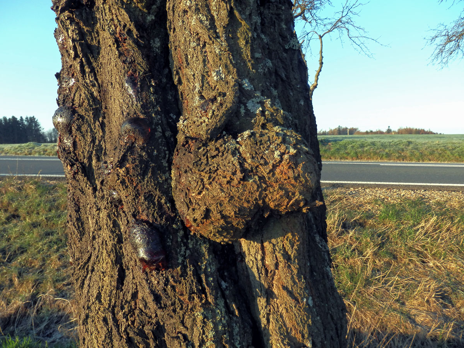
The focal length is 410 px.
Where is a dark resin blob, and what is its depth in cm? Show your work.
Position in the image: (148, 245)
Endpoints: (137, 220), (158, 269)
Size in the image = √((158 − 137)² + (269 − 220)²) = 53 px
True size ≈ 8.8 cm
Depth = focal length × true size ÷ size in the image = 410 × 8.8 ÷ 53 = 68.1 cm
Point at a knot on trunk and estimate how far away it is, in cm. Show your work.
Position in the image: (241, 181)
Endpoints: (173, 196), (315, 162)
Size in the image = √((315 − 173)² + (196 − 162)²) = 146 px
True size ≈ 23.1 cm
Depth = focal length × true size ÷ size in the image = 410 × 23.1 ÷ 146 = 64.9 cm
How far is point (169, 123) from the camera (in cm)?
74.5
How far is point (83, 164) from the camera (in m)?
0.779
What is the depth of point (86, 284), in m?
0.796
